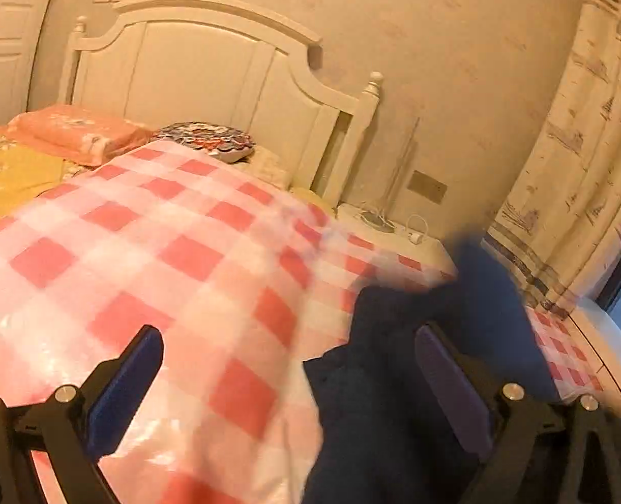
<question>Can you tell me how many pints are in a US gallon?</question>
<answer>8 pints</answer>
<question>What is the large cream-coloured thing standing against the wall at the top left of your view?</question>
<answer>A bed's headboard</answer>
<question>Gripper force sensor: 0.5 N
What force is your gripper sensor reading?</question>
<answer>0.5 N</answer>
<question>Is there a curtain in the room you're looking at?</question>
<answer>Yes, there is.</answer>
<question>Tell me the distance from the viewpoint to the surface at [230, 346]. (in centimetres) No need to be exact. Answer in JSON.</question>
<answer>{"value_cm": 26}</answer>
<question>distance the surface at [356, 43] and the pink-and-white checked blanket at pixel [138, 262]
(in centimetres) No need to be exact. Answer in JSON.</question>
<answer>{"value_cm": 119}</answer>
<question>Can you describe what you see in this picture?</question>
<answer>A bedroom with a pale headboard, a bed covered in a checked sheet, a patterned curtain on the right, and blurred dark blue fabric near your gripper's jaws.</answer>
